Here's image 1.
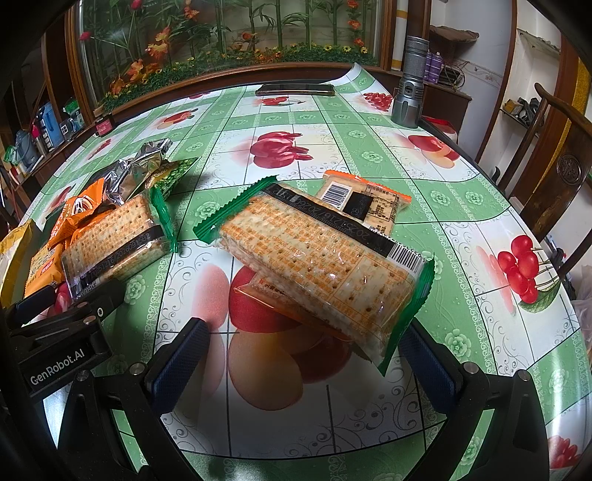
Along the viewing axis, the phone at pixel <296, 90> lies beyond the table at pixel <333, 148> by 142 mm.
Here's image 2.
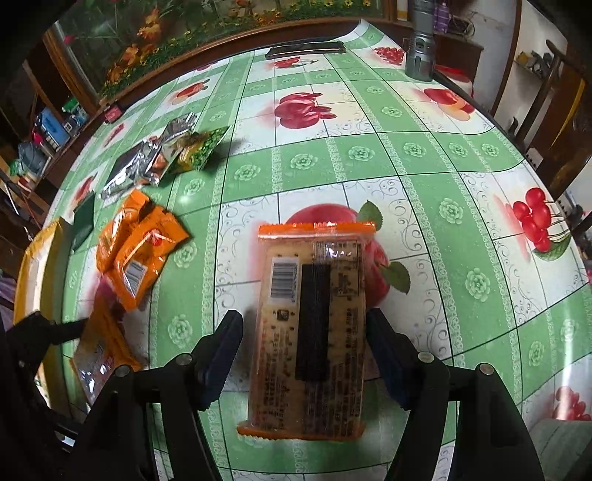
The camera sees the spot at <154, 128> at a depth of 271 mm.
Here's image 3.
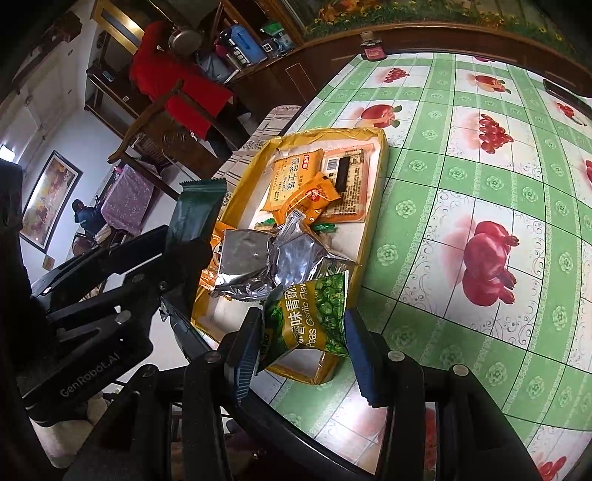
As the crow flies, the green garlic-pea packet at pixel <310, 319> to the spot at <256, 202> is 254 mm.
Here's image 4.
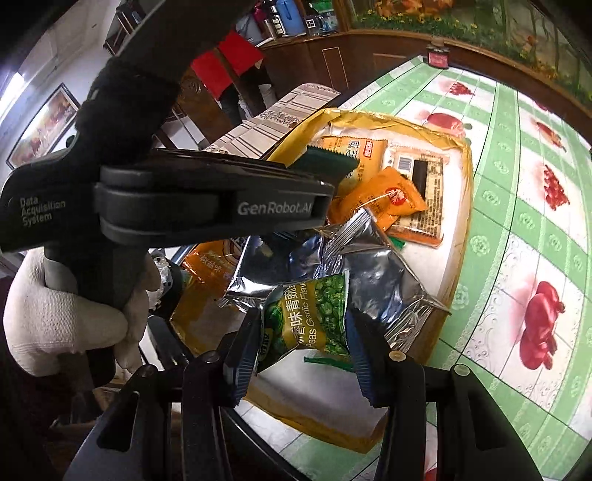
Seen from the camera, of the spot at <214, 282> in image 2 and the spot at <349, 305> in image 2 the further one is the spot at <214, 282> in image 2.
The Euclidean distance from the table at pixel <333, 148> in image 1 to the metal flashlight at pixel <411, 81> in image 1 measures 181 mm.
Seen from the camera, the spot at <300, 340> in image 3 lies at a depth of 106 mm.
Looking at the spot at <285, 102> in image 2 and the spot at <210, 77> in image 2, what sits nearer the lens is the spot at <285, 102> in image 2.
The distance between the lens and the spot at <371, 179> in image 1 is 191 mm.
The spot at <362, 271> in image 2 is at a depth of 116 mm.
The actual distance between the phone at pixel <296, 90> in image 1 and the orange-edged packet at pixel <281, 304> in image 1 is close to 438 mm.
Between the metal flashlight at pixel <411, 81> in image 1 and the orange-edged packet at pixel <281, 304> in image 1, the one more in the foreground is the orange-edged packet.
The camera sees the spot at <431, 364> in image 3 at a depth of 153 mm.
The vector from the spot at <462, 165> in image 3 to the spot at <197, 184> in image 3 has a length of 279 mm.
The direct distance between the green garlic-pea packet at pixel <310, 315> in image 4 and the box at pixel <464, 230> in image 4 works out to 133 mm.
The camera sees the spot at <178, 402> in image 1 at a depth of 86 mm.
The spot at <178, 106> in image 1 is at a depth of 398 mm.
